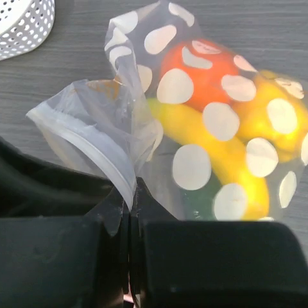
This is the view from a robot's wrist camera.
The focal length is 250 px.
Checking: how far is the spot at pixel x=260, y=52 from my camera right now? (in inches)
Roughly 11.8 inches from the viewpoint.
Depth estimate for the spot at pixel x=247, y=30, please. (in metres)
Depth: 0.303 metres.
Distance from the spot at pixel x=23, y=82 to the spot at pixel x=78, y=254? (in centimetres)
The distance is about 36.6 centimetres.
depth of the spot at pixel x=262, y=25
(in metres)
The camera is 0.301 metres from the spot at pixel x=262, y=25.
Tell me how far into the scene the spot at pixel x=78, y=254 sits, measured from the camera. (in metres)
It's 0.032 metres away.
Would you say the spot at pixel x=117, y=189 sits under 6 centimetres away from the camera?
No
